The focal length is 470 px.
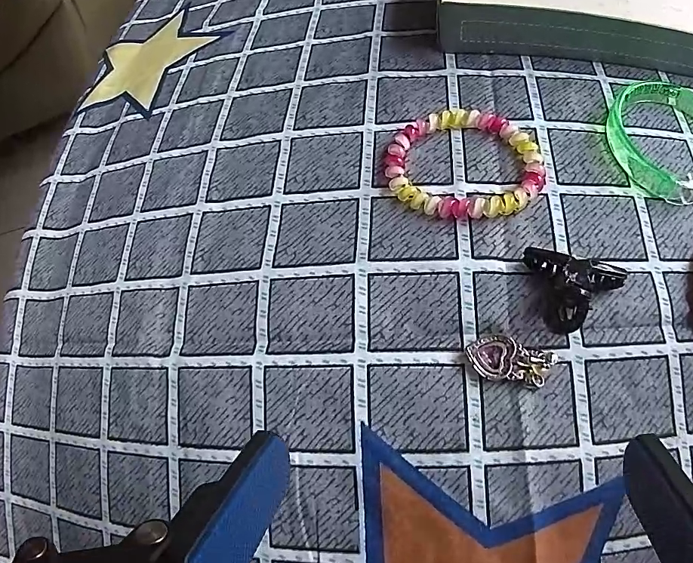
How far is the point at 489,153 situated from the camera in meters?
0.206

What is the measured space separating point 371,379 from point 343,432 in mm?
23

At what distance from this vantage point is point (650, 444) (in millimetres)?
83

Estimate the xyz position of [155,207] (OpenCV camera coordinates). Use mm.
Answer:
(-104, -40, 235)

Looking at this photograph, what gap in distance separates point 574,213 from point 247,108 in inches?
7.21

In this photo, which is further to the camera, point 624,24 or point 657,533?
point 624,24

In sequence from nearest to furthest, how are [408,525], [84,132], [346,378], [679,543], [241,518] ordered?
[679,543] → [241,518] → [408,525] → [346,378] → [84,132]

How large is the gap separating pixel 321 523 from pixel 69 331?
165mm

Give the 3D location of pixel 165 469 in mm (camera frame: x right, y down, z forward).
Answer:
(-83, 78, 182)

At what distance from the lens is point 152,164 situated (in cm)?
24.8

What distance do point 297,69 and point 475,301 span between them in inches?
6.84

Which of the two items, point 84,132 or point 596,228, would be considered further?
point 84,132

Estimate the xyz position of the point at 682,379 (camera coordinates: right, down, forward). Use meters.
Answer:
(0.134, 0.039, 0.149)

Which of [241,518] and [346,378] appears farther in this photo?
[346,378]

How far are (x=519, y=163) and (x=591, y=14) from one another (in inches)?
3.80

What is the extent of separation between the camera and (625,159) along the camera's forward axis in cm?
19.1

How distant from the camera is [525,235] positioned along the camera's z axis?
0.188 meters

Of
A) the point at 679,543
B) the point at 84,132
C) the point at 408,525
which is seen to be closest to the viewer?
the point at 679,543

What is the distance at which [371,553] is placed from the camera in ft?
0.500

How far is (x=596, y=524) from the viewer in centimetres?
13.8

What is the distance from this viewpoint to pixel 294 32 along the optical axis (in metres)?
0.271

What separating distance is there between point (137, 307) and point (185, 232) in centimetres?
4.3

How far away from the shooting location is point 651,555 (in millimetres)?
127
